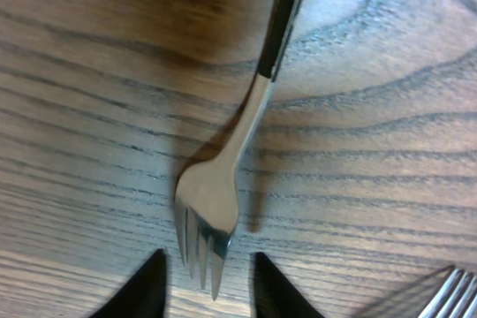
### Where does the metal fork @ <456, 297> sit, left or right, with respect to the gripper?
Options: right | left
right

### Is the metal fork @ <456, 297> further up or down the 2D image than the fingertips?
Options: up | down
down

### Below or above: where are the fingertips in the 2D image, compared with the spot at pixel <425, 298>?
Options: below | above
above

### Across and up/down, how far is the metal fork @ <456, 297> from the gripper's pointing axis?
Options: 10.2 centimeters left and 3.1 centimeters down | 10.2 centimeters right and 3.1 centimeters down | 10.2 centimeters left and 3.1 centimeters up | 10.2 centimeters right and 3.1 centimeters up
10.2 centimeters right and 3.1 centimeters down

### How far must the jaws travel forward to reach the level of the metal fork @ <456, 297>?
1.0 centimeters

